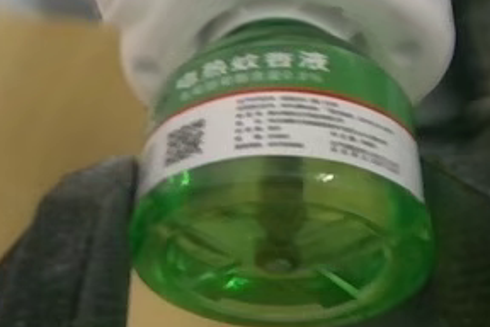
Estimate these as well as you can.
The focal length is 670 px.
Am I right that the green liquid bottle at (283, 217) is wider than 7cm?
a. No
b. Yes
a
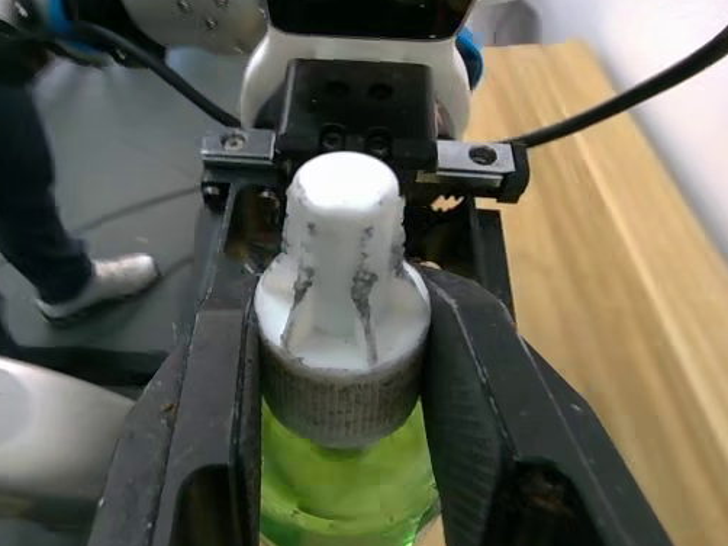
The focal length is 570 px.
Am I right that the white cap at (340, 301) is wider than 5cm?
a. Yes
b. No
b
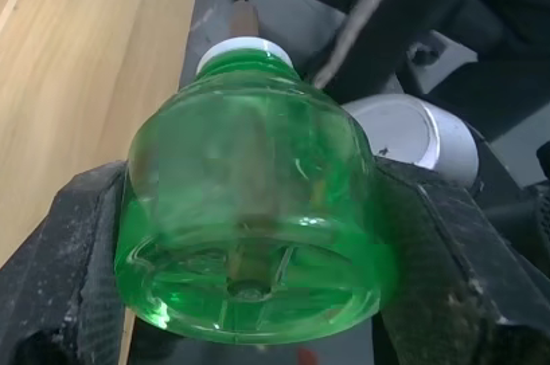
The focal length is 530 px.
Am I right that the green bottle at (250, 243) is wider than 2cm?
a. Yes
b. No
a
